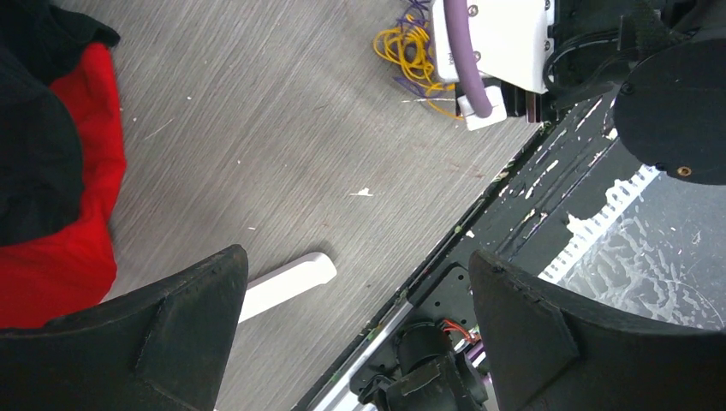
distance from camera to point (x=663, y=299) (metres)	0.44
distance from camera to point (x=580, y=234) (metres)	0.41
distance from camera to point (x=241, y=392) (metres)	0.44
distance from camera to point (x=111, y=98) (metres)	0.33
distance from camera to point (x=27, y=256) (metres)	0.32
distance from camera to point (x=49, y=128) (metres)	0.24
